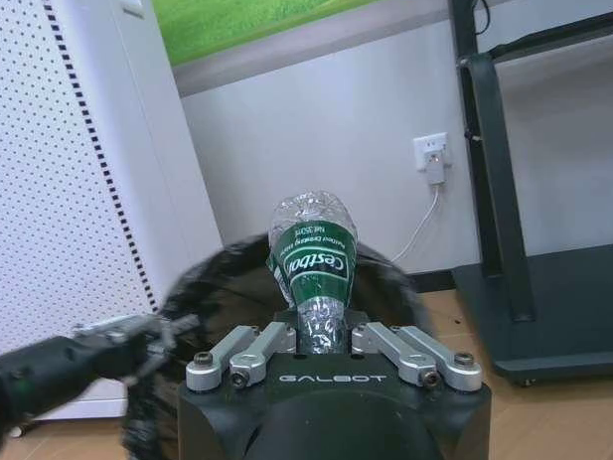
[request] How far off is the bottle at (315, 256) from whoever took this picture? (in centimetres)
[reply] 20.6 centimetres
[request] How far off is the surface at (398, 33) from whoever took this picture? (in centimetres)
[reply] 95.0 centimetres
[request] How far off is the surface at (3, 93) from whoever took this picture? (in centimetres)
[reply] 62.2 centimetres
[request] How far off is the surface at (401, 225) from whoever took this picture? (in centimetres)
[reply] 109.3 centimetres
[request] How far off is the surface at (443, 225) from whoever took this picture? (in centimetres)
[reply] 106.9 centimetres
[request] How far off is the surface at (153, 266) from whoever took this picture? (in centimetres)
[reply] 68.1 centimetres
